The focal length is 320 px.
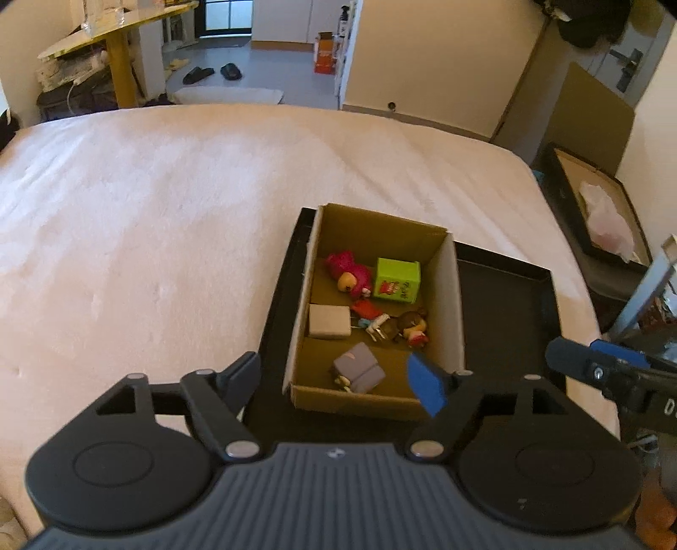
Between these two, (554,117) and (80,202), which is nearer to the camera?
(80,202)

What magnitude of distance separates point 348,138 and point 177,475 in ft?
2.162

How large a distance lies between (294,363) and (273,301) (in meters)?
0.117

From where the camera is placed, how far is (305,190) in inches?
19.69

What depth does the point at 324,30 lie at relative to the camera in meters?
2.020

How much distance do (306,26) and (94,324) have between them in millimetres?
2764

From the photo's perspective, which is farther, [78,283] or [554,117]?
[554,117]

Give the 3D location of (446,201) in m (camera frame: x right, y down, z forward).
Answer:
(0.207, -0.147, 0.547)

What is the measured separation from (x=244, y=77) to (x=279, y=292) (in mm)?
2069

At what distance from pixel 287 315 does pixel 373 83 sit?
1.533 meters

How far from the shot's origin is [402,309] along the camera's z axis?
382 millimetres

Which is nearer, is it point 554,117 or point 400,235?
point 400,235

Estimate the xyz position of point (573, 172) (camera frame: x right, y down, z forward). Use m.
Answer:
(0.672, -0.304, 0.657)

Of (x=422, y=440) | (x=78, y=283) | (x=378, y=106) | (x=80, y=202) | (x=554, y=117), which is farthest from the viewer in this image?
(x=378, y=106)

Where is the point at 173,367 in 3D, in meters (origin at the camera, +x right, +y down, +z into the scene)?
(-0.182, 0.097, 0.311)

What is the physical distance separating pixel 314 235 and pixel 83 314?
12.95 inches

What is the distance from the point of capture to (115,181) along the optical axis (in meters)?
0.463

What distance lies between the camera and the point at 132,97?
799 mm

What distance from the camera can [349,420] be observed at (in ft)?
1.028

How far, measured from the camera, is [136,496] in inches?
1.50

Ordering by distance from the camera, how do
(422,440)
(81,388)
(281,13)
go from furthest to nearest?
(281,13)
(81,388)
(422,440)

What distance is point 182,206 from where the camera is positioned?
44.7 cm

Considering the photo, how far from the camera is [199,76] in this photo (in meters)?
1.660
